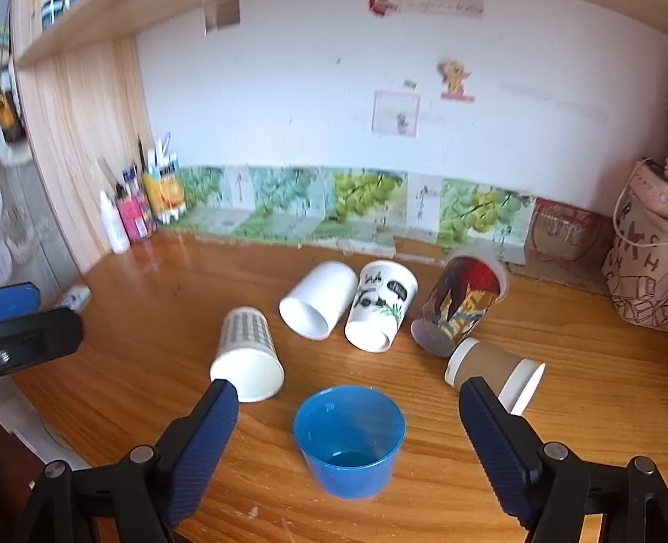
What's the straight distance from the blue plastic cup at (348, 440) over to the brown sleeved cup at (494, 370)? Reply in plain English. Going straight from the blue plastic cup at (348, 440) to the brown sleeved cup at (494, 370) covers 0.142 meters.
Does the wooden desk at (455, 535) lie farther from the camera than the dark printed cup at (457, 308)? Nope.
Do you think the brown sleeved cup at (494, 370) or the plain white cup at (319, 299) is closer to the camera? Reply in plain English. Between the brown sleeved cup at (494, 370) and the plain white cup at (319, 299), the one closer to the camera is the brown sleeved cup.
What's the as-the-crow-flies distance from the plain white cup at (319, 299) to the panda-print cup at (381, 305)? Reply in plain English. The distance of the plain white cup at (319, 299) from the panda-print cup at (381, 305) is about 0.068 meters.
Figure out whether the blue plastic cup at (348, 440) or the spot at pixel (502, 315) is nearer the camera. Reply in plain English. Between the spot at pixel (502, 315) and the blue plastic cup at (348, 440), the one more in the foreground is the blue plastic cup at (348, 440).
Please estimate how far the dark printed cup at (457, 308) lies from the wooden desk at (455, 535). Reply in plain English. The distance separating the dark printed cup at (457, 308) and the wooden desk at (455, 535) is roughly 0.222 meters.
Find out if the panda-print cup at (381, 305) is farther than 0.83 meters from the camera Nope.
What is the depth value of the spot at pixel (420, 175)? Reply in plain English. The spot at pixel (420, 175) has a depth from the camera of 0.520 meters.
